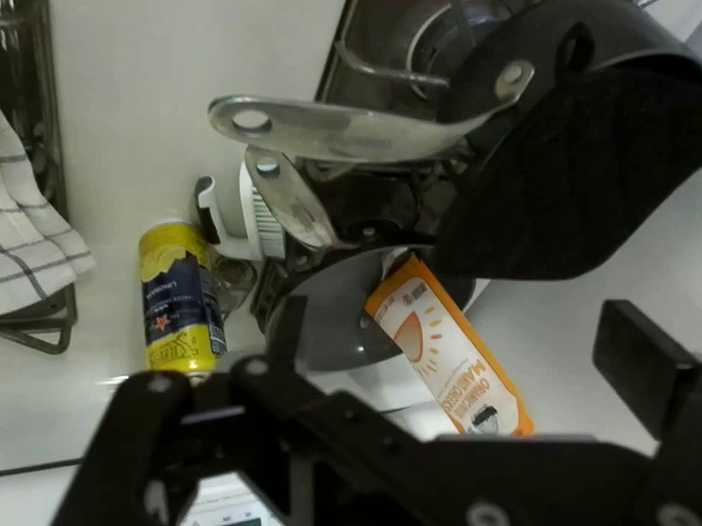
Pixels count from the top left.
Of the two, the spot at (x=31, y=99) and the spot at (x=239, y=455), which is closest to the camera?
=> It's the spot at (x=239, y=455).
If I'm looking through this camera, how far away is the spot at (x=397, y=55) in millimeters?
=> Estimated at 385 mm.
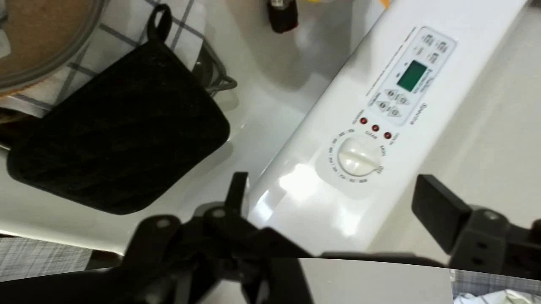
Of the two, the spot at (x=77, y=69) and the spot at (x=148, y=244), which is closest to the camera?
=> It's the spot at (x=148, y=244).
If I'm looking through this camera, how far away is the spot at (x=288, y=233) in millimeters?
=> Estimated at 375 mm.
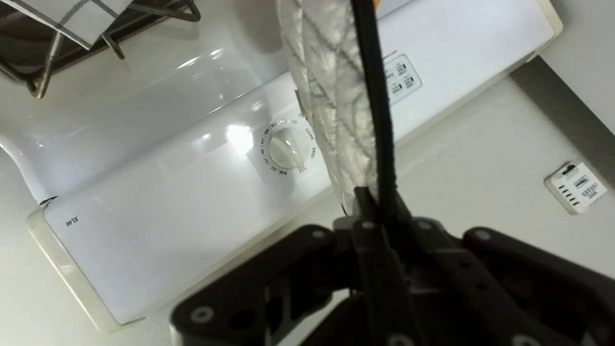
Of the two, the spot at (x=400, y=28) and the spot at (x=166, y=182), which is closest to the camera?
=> It's the spot at (x=166, y=182).
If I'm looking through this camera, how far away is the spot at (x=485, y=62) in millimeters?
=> Estimated at 509 mm.
